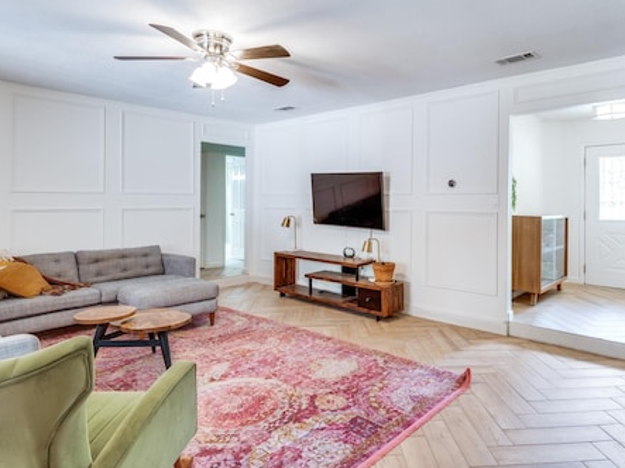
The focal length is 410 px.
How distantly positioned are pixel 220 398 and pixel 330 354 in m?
0.98

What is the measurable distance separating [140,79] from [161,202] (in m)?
1.85

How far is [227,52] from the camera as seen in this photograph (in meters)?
2.77

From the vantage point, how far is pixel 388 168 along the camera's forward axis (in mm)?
4711

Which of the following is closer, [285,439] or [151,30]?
[285,439]

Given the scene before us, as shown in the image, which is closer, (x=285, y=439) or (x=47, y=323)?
(x=285, y=439)

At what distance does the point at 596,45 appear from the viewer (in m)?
2.73

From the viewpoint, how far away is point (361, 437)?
7.31 feet

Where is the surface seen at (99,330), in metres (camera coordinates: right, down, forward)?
(-1.55, 0.71, 3.34)

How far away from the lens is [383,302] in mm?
4309

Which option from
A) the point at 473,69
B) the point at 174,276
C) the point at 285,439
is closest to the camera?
the point at 285,439

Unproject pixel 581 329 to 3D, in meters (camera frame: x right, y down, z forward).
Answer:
(2.44, 0.86, 3.51)

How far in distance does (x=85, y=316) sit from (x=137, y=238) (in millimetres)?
2198

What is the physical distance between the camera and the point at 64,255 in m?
4.64

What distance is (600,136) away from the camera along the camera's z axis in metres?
5.23

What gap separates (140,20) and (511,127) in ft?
10.3

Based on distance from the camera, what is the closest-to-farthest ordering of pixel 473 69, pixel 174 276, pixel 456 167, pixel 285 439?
1. pixel 285 439
2. pixel 473 69
3. pixel 456 167
4. pixel 174 276

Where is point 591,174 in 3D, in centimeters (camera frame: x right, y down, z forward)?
(395, -84, 536)

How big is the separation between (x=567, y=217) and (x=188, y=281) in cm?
507

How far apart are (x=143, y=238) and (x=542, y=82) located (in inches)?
190

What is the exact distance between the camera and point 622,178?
5.10 meters

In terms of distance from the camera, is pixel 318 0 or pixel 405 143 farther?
pixel 405 143

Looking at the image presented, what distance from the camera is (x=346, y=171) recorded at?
204 inches
